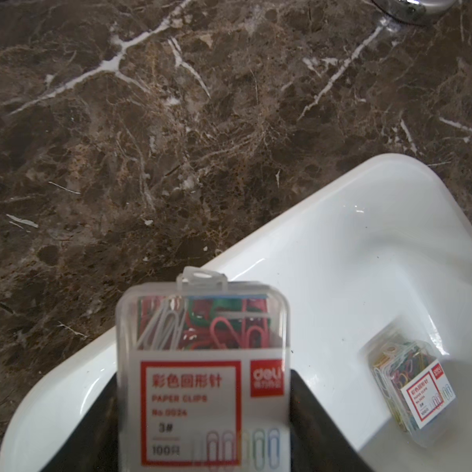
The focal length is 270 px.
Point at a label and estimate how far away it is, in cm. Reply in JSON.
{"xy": [428, 392], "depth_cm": 22.7}
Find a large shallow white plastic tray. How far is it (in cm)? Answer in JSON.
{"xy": [375, 251], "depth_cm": 27.0}
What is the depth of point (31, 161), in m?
0.230
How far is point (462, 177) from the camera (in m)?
0.309
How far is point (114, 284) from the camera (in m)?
0.226
